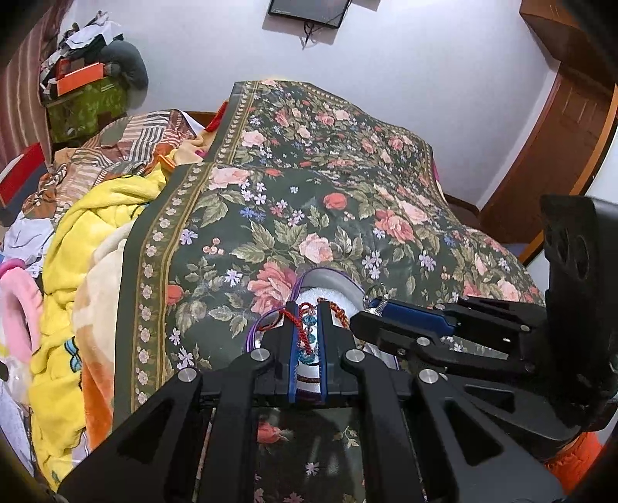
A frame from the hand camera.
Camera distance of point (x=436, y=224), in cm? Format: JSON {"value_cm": 32.4}
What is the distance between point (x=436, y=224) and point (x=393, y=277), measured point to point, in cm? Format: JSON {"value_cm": 15.0}
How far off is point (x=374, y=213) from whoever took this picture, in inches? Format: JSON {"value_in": 10.7}
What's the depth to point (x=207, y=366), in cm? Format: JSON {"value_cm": 13.9}
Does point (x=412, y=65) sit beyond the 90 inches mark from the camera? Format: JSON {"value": false}
